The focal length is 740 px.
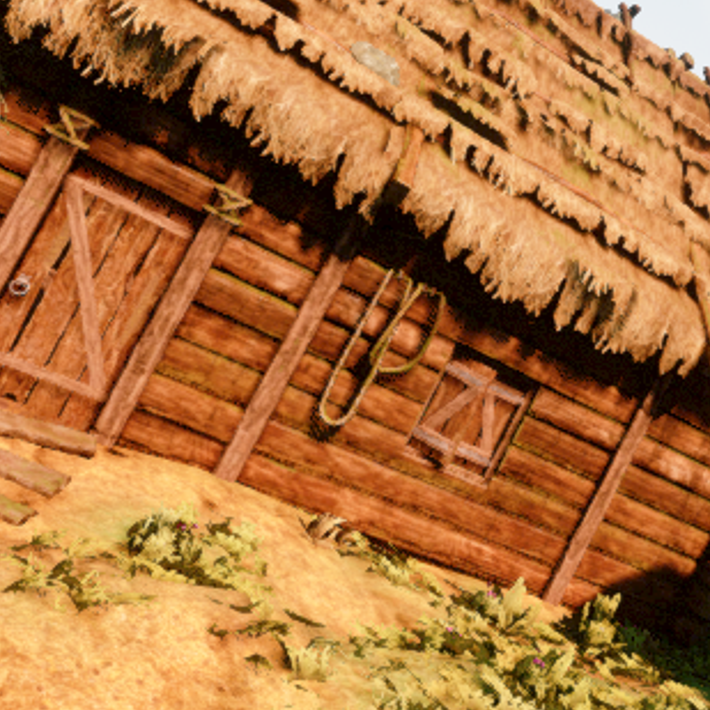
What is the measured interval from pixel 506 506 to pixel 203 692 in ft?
16.4

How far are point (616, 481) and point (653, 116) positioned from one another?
219 inches

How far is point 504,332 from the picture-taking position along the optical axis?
308 inches

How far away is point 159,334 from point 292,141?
2153 mm

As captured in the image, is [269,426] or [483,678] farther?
[269,426]

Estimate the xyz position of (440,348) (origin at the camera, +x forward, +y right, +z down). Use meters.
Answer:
(7.75, 0.93, -0.09)

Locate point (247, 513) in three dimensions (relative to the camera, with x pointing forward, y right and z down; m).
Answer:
(7.05, -0.89, 1.37)

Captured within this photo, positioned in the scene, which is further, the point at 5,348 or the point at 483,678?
the point at 5,348

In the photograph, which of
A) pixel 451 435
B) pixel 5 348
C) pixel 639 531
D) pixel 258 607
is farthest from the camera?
pixel 639 531

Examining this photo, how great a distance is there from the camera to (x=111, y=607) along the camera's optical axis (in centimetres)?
426

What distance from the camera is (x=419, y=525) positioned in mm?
8193

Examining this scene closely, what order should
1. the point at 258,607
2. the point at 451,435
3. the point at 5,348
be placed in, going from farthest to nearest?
the point at 451,435 → the point at 5,348 → the point at 258,607

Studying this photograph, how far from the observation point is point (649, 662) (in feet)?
23.6

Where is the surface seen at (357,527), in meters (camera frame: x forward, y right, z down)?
(8.08, 0.09, 1.76)

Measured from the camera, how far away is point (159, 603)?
4.35 m

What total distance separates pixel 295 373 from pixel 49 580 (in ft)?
12.2

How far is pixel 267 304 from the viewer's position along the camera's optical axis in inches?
289

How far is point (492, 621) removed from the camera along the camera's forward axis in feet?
24.2

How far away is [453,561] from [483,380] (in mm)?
2078

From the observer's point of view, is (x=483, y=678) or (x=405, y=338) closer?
(x=483, y=678)

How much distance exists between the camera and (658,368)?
26.8 ft

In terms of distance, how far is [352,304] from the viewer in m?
7.51

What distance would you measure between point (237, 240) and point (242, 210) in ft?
0.94
